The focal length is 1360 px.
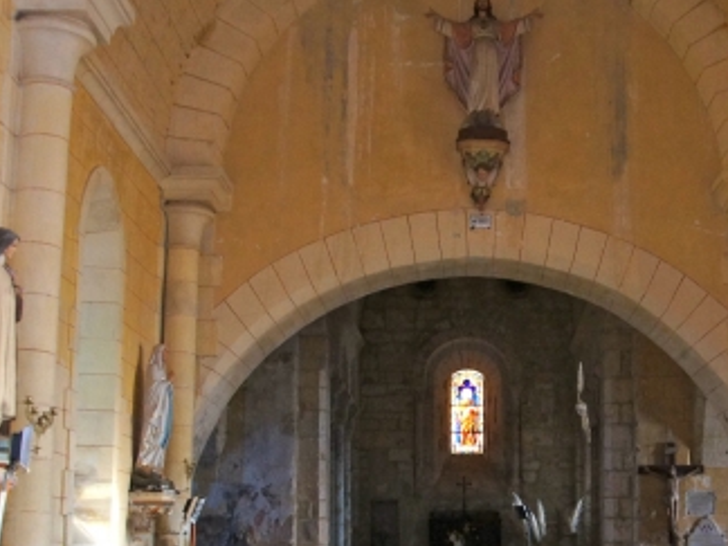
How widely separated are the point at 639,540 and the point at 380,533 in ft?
23.7

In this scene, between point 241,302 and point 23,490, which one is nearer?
point 23,490

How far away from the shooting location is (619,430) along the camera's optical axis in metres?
17.8

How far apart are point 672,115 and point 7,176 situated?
688 centimetres

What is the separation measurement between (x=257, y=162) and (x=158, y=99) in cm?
131

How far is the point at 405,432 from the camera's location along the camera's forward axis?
24069mm

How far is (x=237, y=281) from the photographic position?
12859 millimetres

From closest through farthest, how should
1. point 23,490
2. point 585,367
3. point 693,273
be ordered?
point 23,490 < point 693,273 < point 585,367

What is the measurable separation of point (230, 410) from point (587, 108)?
26.0 feet

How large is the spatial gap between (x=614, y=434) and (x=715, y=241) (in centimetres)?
567

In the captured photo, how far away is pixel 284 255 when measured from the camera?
12880mm

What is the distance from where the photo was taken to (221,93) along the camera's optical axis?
12.8m

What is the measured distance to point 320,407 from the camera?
18896mm

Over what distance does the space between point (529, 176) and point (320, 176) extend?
1.97 metres

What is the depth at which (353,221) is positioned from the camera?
42.3 ft

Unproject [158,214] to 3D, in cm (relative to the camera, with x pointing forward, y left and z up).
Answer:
(1243, 181, 51)

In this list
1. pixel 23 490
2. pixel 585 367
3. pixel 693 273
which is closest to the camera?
pixel 23 490

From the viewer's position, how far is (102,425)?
10806mm

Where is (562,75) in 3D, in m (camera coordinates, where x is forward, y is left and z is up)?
(13.15, -1.93, 1.91)

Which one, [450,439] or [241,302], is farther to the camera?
[450,439]

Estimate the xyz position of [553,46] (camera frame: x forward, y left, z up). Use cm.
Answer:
(1322, -185, 220)

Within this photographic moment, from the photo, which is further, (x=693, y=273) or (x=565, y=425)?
(x=565, y=425)

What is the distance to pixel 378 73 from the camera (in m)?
13.3
